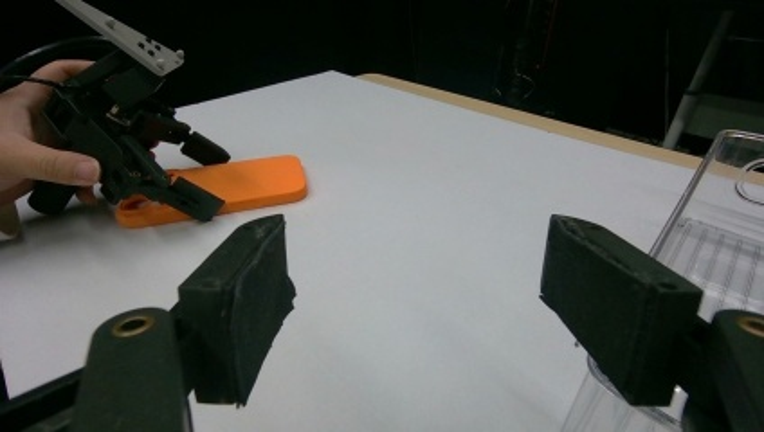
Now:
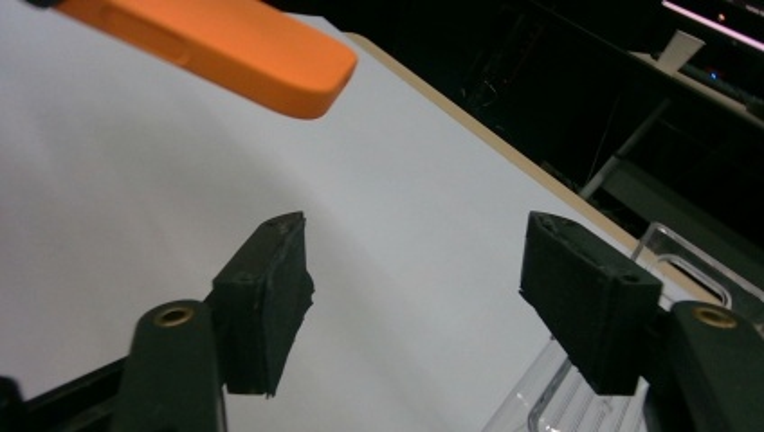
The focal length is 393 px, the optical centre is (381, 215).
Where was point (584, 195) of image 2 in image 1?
[669, 146]
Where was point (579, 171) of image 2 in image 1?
[654, 126]
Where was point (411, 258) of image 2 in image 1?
[462, 250]
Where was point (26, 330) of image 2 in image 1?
hidden
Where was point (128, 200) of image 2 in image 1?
[192, 271]
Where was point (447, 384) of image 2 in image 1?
[528, 362]
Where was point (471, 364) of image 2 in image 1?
[550, 337]
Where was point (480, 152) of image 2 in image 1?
[514, 133]
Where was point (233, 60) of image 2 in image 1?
moved
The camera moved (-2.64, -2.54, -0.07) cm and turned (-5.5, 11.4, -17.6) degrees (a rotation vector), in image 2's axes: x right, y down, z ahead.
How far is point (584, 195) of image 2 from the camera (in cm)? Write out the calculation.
Match in image 1: (669, 146)
Lens distortion: small
Corrected for the turn = (669, 146) rotated by (5.5, -11.4, 17.6) degrees = (578, 188)
Parallax in y = 188 - 195 = -7 px, too small to triangulate
Estimated depth: about 164.7 cm
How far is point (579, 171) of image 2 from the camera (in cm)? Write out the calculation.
Match in image 1: (654, 126)
Lens distortion: small
Corrected for the turn = (654, 126) rotated by (5.5, -11.4, 17.6) degrees = (572, 166)
Parallax in x = 572 - 579 = -7 px, too small to triangulate
Estimated depth: about 186.6 cm
